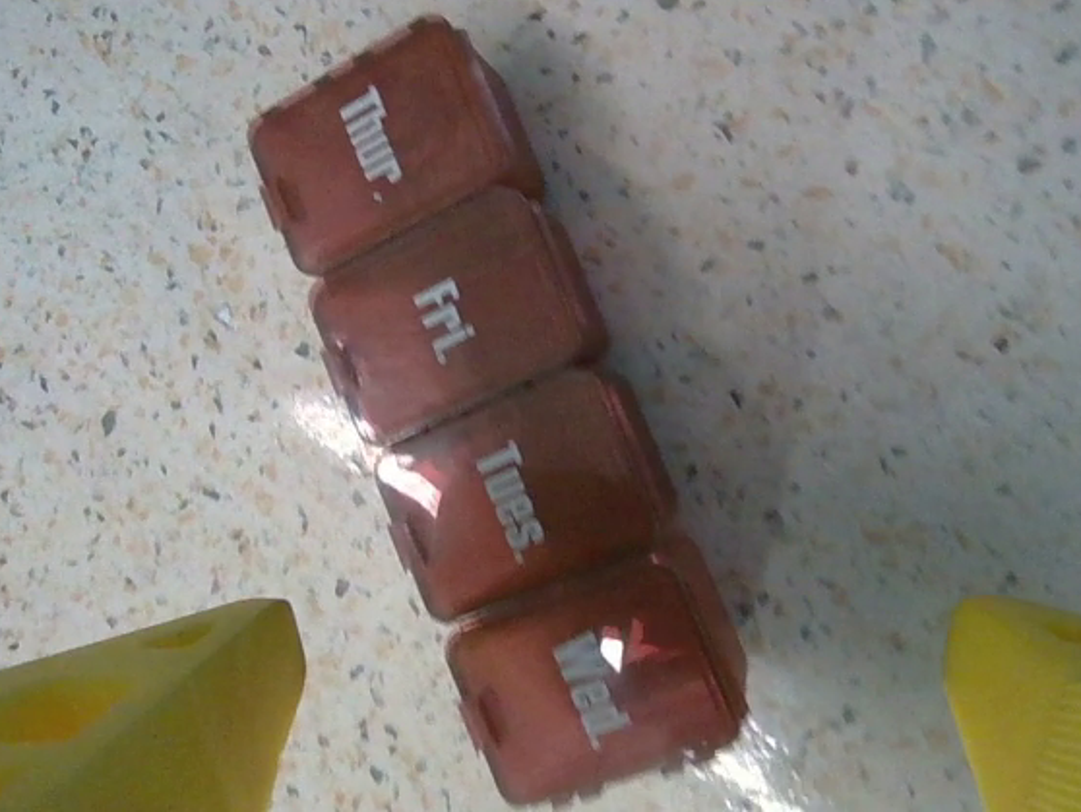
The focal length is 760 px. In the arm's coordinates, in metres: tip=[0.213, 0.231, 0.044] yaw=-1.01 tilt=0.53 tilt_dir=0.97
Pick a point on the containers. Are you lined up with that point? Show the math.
Containers: at (500, 464)
Going straight down, the gripper lands at: (641, 605)
Offset right in the picture ~ -0.021 m
Offset up in the picture ~ 0.019 m
Picture right, in the arm's axes = (cos(yaw), sin(yaw)) = (cos(-1.01), sin(-1.01)) = (0.532, -0.847)
Picture up, in the arm's axes = (-sin(yaw), cos(yaw)) = (0.847, 0.532)
Move = offset right * picture right + offset up * picture up = -0.021 * (0.532, -0.847) + 0.019 * (0.847, 0.532) = (0.005, 0.028) m
Goal = tip + move = (0.213, 0.231) + (0.005, 0.028) = (0.218, 0.259) m
Length of the move = sqrt(0.005**2 + 0.028**2) = 0.028 m
Lined up (within 0.02 m)? 0.028 >= 0.02, so no
